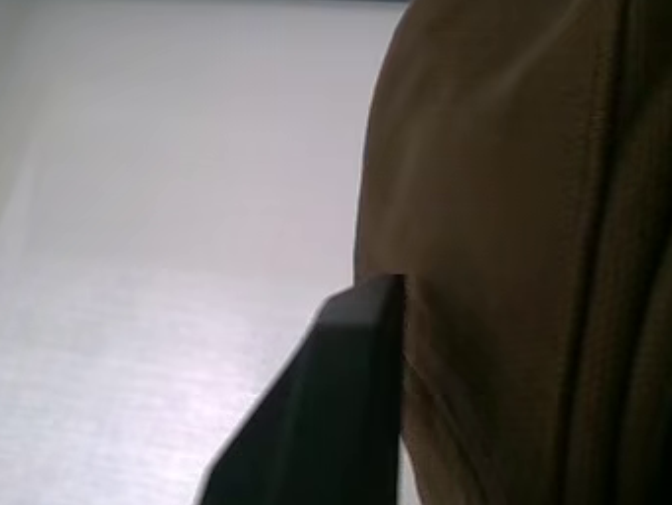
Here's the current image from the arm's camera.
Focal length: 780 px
The Euclidean distance from the spot at pixel (324, 320) to the brim at (590, 121) measures 3.2 cm.
The brim at (590, 121) appears at a camera distance of 7.1 cm.
Comparing how far the spot at pixel (324, 320) and the spot at pixel (14, 298) are from the camera, the farther is the spot at pixel (14, 298).
Measured in 3D, the distance from the spot at pixel (14, 298) to the spot at pixel (578, 115) is 95.4 cm.
